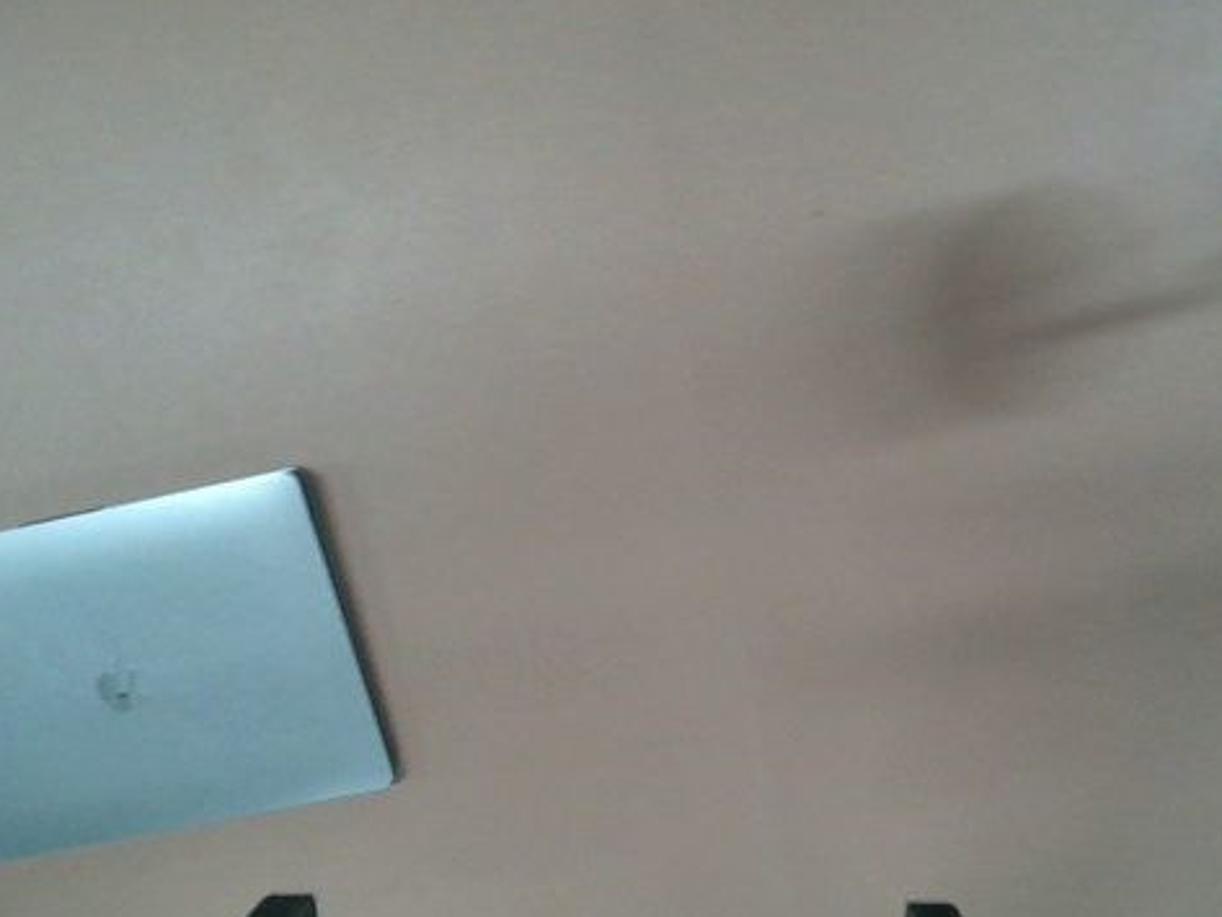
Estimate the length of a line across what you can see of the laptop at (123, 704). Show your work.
True size ≈ 21.1 cm
Edge pixels: (83, 515), (150, 831)
Apparent size = √((150 − 83)² + (831 − 515)²) = 323 px
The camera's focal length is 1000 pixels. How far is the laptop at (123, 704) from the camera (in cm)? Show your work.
Depth = focal length × true size ÷ apparent size = 1000 × 21.1 ÷ 323 = 65.3 cm
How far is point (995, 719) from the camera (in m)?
0.64
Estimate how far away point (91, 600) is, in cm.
61.4
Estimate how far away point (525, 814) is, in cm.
65.6
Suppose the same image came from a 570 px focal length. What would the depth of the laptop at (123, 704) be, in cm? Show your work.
Depth = focal length × true size ÷ apparent size = 570 × 21.1 ÷ 323 = 37.2 cm
